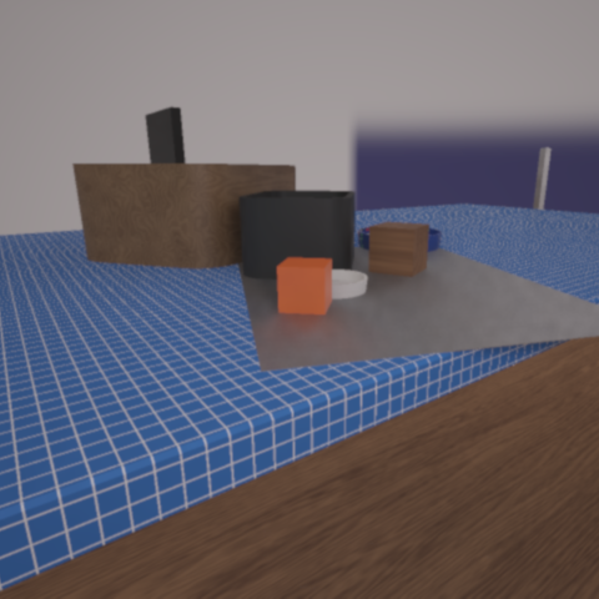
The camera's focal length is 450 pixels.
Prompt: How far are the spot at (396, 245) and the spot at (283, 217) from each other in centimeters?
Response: 11.5 cm

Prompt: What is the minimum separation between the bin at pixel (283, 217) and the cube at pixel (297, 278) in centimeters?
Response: 6.9 cm

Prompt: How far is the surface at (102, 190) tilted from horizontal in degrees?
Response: 90 degrees

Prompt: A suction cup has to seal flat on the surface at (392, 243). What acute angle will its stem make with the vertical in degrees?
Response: 90 degrees

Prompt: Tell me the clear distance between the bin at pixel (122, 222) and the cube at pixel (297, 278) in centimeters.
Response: 15.4 cm

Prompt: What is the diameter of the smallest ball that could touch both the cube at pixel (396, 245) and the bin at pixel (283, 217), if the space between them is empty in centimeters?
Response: 1.8 cm

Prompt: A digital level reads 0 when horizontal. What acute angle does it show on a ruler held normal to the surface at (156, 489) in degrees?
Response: 0 degrees

